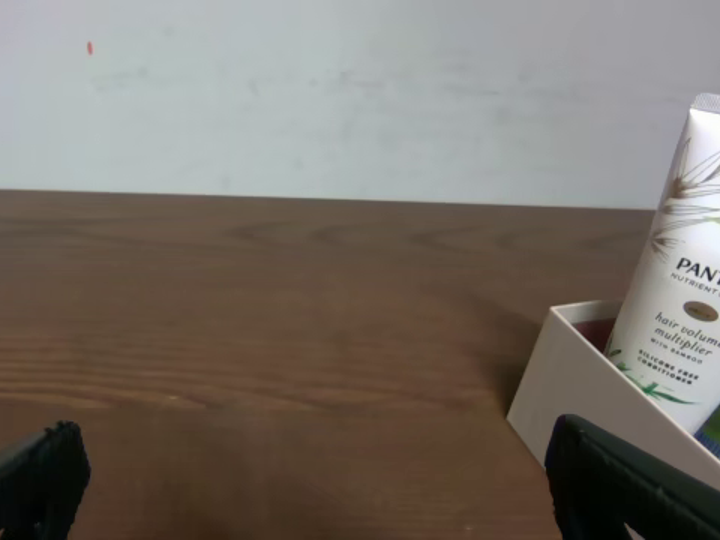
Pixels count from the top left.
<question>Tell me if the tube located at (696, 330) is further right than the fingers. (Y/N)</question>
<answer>Y</answer>
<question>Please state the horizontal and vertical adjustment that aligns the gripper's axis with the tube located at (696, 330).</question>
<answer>0.178 m right and 0.048 m down</answer>
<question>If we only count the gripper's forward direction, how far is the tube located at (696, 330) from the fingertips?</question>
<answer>0.114 m</answer>
